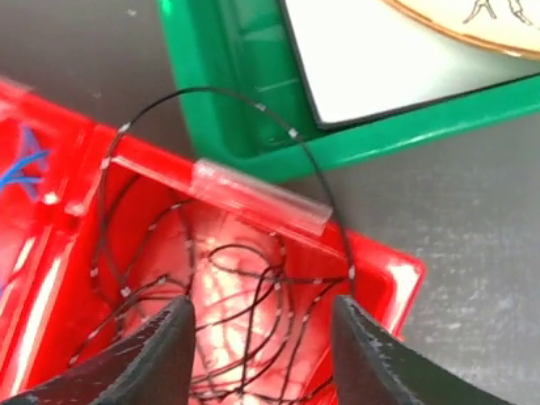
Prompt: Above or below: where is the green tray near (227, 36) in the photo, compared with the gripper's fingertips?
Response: above

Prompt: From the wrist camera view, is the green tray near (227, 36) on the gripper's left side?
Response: yes

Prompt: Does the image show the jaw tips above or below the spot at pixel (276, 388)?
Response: above

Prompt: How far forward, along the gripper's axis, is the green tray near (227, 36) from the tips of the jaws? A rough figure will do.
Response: about 0.14 m

